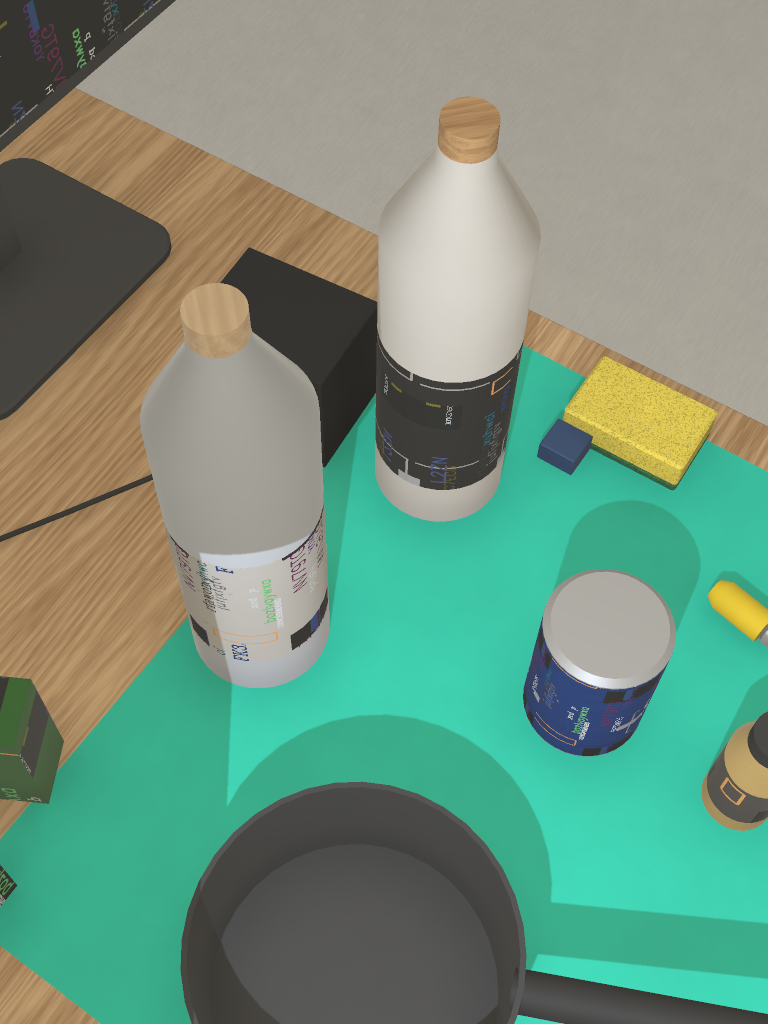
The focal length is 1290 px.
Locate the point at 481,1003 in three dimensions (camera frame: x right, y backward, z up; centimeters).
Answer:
(5.4, -70.8, -27.0)

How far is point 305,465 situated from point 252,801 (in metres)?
0.244

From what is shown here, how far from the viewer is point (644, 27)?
8.331ft

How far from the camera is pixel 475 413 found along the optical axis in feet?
2.531

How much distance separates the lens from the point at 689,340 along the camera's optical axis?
2129mm

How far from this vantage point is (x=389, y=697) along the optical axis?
806mm

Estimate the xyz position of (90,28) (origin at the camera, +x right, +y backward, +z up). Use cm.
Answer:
(-20.7, -90.8, 34.1)

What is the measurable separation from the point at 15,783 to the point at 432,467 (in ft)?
1.031

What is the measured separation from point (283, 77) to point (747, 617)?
1906mm

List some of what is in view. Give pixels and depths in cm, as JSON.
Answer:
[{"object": "block", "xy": [564, 446], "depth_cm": 88.6}, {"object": "bottle", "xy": [451, 319], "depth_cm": 69.3}]

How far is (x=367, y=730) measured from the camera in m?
0.794

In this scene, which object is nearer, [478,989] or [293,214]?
[478,989]

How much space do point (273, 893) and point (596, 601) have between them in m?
0.249

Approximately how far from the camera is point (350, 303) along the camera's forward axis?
33.38 inches

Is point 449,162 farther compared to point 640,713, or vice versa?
point 640,713

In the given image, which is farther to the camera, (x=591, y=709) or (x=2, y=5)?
(x=2, y=5)

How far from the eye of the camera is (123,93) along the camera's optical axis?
95.22 inches

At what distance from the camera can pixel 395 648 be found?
0.824 meters
